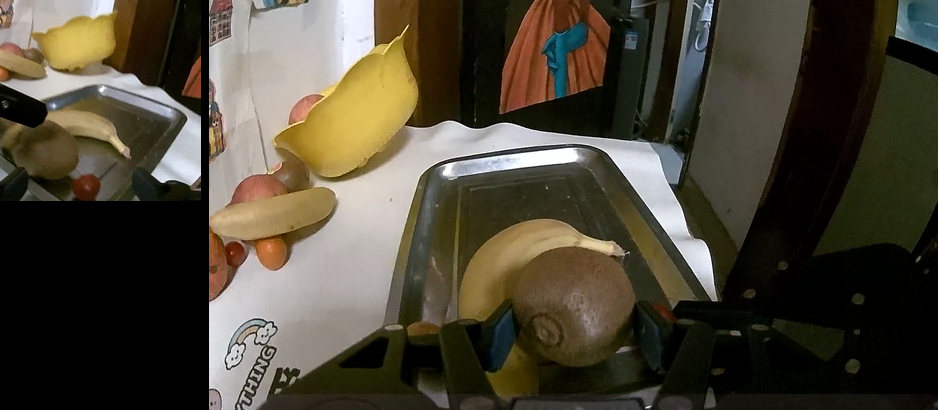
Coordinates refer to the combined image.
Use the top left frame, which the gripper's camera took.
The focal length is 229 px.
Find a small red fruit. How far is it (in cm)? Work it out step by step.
Position in the image: (86, 187)
Opposite edges: (71, 189), (99, 189)
Apparent size = 99 - 71 = 28 px
True size: about 2.5 cm
Depth = focal length * true size / apparent size = 229 * 2.5 / 28 = 20.4 cm
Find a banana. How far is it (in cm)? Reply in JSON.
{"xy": [89, 123], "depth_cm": 28.8}
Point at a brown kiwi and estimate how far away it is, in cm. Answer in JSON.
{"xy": [46, 151], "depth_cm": 19.8}
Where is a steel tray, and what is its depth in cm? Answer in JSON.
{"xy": [156, 119], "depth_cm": 37.3}
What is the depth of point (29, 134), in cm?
20.4
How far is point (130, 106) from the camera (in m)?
0.416
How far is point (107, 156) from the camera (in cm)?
26.9
